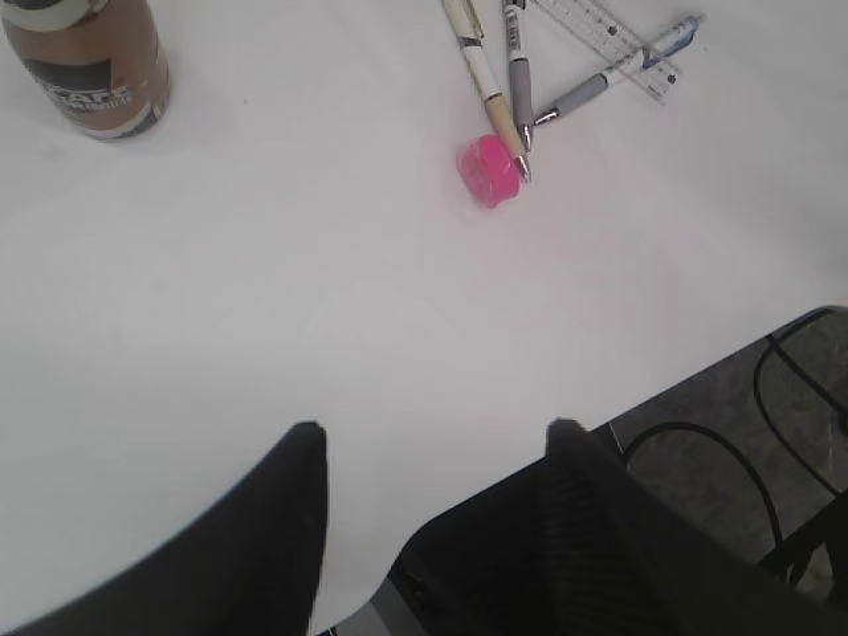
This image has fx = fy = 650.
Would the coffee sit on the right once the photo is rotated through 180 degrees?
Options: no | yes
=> yes
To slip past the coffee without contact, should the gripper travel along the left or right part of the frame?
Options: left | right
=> right
